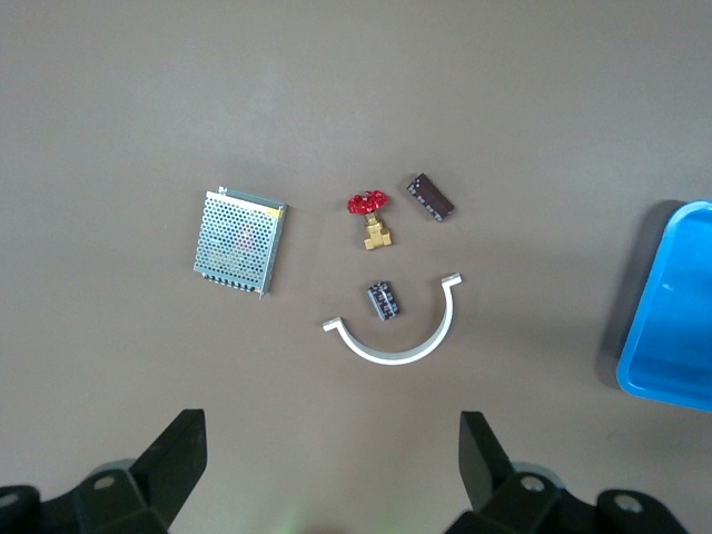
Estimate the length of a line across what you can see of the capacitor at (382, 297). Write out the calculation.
True span ≈ 5.0 cm
Edge pixels: (376, 284), (391, 317)
Span in the image = √((391 − 376)² + (317 − 284)²) = 36 px
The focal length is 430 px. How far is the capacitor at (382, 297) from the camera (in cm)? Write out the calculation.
Depth = focal length × true span / span in the image = 430 × 5.0 / 36 = 59.7 cm
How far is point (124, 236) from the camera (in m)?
0.618
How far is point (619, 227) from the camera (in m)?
0.559
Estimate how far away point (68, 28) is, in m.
0.567
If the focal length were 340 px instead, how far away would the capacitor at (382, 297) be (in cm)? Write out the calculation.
Depth = focal length × true span / span in the image = 340 × 5.0 / 36 = 47.2 cm
